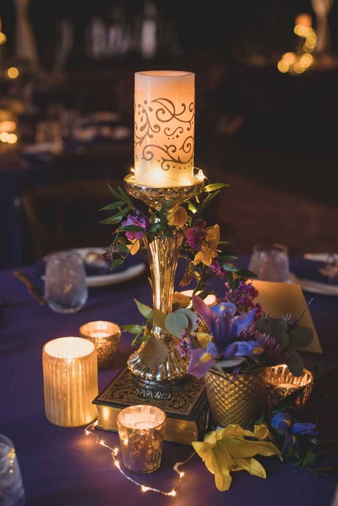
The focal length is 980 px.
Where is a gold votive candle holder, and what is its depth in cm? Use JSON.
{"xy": [69, 381], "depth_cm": 119.3}
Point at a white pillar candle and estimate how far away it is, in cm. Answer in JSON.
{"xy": [165, 128], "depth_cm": 117.4}
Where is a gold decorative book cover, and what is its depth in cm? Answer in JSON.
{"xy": [160, 396], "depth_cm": 120.8}
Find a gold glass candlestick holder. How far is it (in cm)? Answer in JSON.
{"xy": [162, 276], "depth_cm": 125.6}
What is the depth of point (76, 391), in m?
1.199
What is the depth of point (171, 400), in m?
1.197
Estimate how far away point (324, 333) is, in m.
1.490
